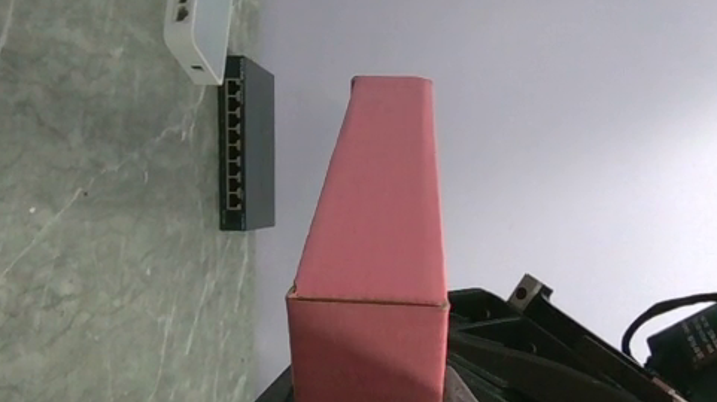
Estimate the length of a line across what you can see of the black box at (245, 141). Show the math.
Real size: about 15.7 cm
Endpoints: (245, 57), (247, 229)
Size in pixels = sqrt((247 - 245)^2 + (229 - 57)^2) = 172 px
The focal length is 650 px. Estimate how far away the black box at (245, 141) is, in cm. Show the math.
Distance = focal length * real size / size in pixels = 650 * 15.7 / 172 = 59.3 cm
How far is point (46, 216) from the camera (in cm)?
34.4
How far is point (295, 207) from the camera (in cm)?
76.8
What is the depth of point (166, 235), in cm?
49.0
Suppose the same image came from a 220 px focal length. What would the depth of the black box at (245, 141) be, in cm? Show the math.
Distance = focal length * real size / size in pixels = 220 * 15.7 / 172 = 20.1 cm
